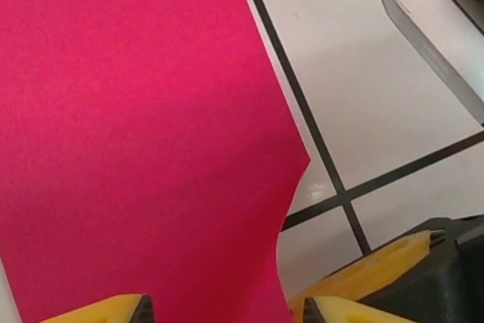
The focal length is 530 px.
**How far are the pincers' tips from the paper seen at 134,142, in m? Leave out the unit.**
0.083

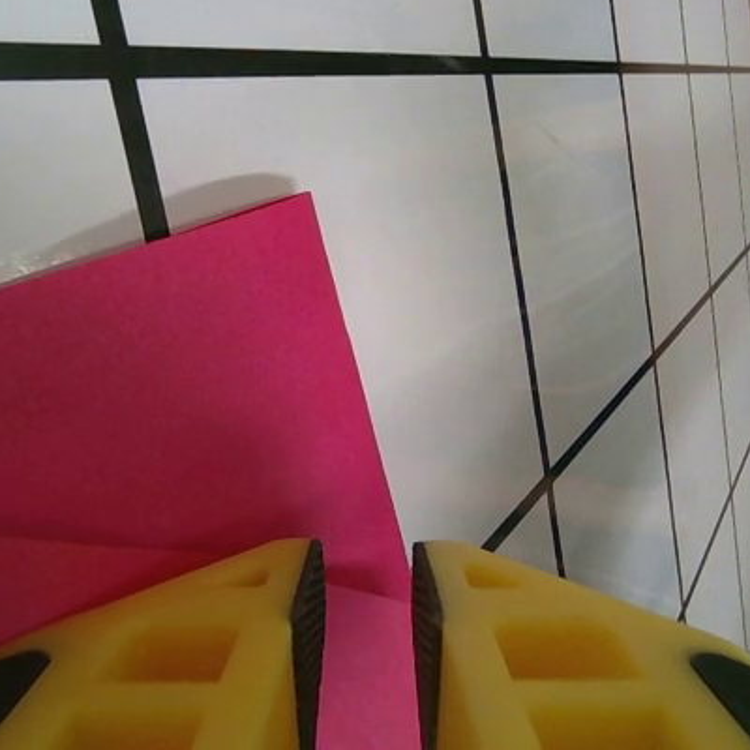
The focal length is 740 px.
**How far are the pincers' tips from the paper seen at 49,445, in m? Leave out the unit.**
0.042

